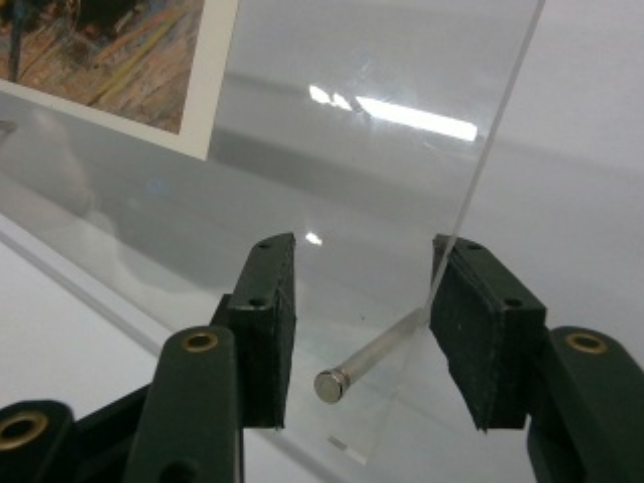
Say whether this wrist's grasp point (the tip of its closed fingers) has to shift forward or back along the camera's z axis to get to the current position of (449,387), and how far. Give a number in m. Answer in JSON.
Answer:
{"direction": "forward", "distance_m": 0.034}

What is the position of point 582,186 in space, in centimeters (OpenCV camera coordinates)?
(11.0, -2.3, 18.2)

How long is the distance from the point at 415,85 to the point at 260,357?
20.4 centimetres

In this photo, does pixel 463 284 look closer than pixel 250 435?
Yes

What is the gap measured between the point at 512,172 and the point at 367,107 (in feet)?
0.279

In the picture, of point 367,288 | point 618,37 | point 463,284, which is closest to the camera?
point 463,284

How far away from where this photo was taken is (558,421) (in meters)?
0.063

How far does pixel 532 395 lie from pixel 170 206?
0.197m

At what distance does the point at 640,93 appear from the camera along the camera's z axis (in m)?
0.205

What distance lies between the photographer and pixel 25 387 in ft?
0.596

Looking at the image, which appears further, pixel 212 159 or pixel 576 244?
pixel 212 159

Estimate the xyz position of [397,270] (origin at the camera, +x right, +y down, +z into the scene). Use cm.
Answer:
(3.0, 1.2, 17.7)

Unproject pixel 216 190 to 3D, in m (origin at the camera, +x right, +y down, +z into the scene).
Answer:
(-0.054, -0.026, 0.226)

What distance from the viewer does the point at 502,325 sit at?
0.230 feet

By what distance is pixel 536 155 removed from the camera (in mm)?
195

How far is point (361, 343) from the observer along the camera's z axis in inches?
6.41

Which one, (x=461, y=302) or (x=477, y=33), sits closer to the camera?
(x=461, y=302)

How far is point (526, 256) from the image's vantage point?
0.552 ft

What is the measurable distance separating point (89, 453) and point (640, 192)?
204mm

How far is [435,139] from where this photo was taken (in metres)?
0.213

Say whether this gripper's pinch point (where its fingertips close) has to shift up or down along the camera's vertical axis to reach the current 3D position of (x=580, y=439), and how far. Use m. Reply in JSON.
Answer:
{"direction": "down", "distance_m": 0.018}

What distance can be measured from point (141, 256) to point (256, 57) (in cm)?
15.8

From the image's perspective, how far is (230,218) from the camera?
213mm

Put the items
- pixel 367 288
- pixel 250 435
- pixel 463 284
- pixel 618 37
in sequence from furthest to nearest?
pixel 618 37 > pixel 367 288 > pixel 250 435 > pixel 463 284

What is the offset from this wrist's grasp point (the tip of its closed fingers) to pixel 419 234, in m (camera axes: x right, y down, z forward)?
(0.031, -0.009, 0.072)

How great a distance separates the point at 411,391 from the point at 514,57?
19.1 centimetres

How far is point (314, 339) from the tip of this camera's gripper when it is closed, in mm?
64
